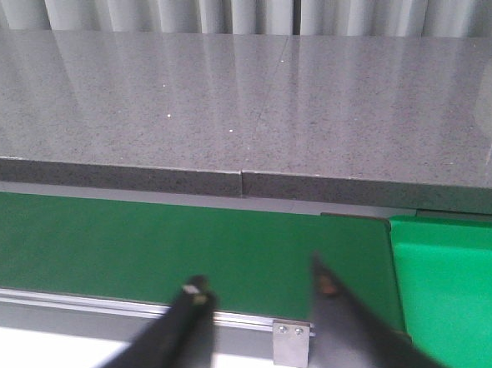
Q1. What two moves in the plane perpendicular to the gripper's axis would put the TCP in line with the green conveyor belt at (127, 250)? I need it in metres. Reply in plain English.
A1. Aligning the claw with the green conveyor belt at (127, 250) in gripper coordinates takes 0.141m left and 0.146m down.

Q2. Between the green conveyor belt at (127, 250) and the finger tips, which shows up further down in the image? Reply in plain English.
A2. The finger tips are further down in the image.

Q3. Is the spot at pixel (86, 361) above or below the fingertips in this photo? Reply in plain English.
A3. The spot at pixel (86, 361) appears below the fingertips in the photo.

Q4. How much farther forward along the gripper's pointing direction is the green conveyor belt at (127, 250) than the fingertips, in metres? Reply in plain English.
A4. The fingertips would draw level with the green conveyor belt at (127, 250) after a forward move of 0.295m.

